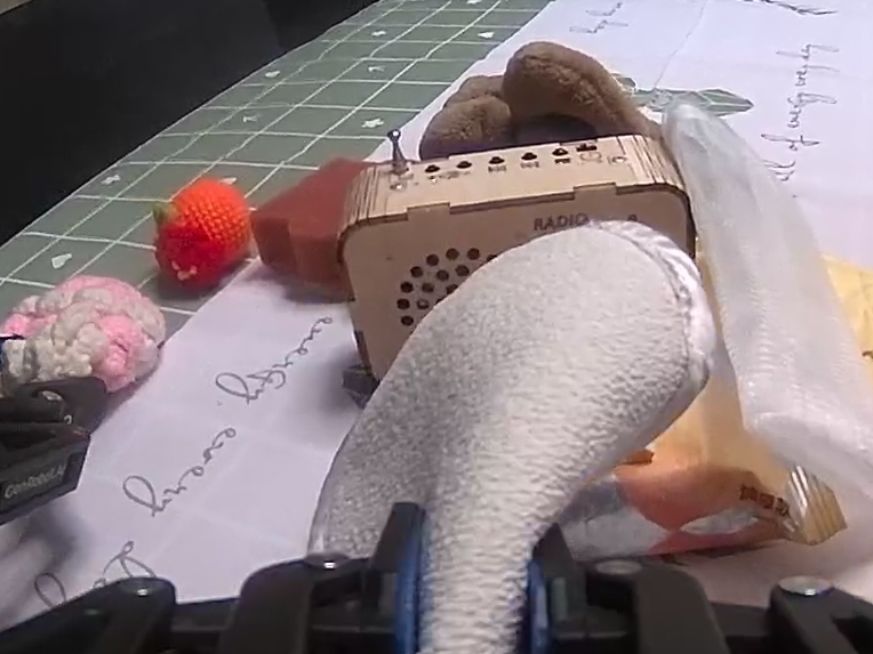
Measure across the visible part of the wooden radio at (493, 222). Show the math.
Real size ≈ 11.3 cm
Edge pixels: (347, 281), (667, 154)
Size in the image = √((667 - 347)² + (281 - 154)²) = 344 px
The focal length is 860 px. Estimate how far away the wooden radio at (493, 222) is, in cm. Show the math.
Depth = focal length × real size / size in the image = 860 × 11.3 / 344 = 28.2 cm
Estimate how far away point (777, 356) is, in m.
0.202
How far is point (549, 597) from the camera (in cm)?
10.2
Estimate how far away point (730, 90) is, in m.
0.515
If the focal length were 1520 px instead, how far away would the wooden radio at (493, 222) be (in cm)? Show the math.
Depth = focal length × real size / size in the image = 1520 × 11.3 / 344 = 49.9 cm
